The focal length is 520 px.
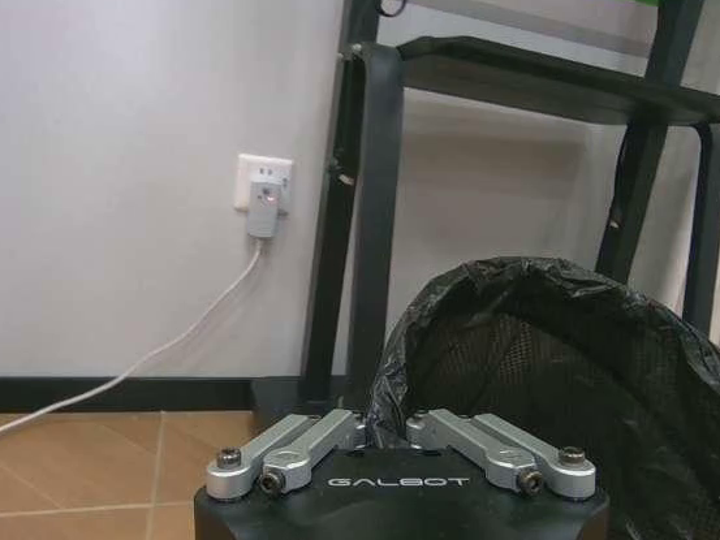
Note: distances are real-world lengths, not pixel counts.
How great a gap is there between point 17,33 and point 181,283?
394mm

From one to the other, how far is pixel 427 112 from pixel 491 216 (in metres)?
0.222

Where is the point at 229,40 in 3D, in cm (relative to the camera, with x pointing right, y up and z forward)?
(-18.6, 32.8, 74.2)

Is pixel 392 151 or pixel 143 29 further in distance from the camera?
pixel 143 29

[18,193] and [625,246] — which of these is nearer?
[18,193]

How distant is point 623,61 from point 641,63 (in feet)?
0.133

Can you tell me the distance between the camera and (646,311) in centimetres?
26.3

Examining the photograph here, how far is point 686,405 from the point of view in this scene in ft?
0.851

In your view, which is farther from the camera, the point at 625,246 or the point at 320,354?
the point at 625,246

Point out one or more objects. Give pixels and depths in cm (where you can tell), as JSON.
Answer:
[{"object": "white cable", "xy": [262, 191]}, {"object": "bin", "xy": [563, 357], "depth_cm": 27.8}]

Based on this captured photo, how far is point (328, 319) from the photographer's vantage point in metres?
0.743

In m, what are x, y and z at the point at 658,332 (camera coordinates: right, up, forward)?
(0.155, -0.033, 0.264)

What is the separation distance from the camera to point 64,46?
688 millimetres

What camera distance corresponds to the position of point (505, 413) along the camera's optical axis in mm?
275

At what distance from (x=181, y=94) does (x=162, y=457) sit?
52.7cm

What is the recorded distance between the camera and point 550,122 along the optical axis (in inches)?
36.05

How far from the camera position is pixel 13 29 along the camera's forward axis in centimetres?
66.8

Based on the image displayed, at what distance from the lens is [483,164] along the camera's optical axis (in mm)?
901
